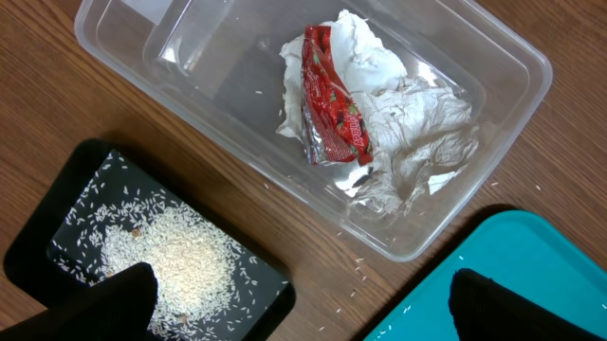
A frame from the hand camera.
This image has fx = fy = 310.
Q: how far are the fingertips from the red wrapper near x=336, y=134? Report lengths in centimeters. Approximately 19.9 centimetres.
Q: how far are the fingertips from the black tray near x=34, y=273? Report lengths in centimeters. Approximately 40.5 centimetres.
